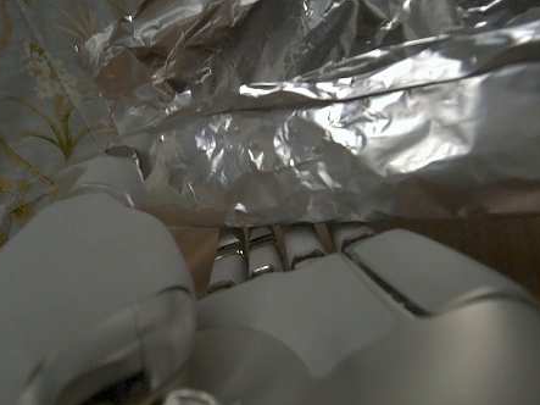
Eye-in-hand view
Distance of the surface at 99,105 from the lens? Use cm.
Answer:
Approx. 45.3 centimeters.
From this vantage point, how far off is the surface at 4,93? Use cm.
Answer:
Approx. 32.9 centimeters.
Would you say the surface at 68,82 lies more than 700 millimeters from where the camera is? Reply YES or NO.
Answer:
NO.
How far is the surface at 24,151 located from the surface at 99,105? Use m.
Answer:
Approx. 0.153 meters.
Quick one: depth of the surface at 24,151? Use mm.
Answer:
Approx. 341 millimeters.
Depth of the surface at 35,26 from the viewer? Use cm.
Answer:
Approx. 38.0 centimeters.
